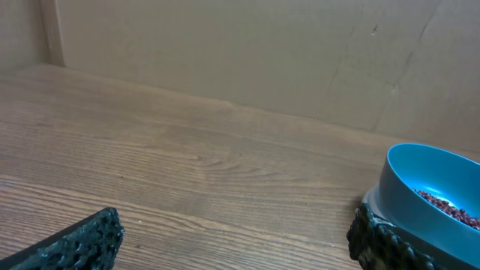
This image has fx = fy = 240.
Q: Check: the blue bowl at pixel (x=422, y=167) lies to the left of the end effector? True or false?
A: False
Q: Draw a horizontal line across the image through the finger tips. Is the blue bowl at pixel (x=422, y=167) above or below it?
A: Above
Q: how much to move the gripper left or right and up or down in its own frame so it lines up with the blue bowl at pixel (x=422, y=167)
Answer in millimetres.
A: Right 268 mm; down 126 mm
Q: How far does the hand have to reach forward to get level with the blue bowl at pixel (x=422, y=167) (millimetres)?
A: 228 mm
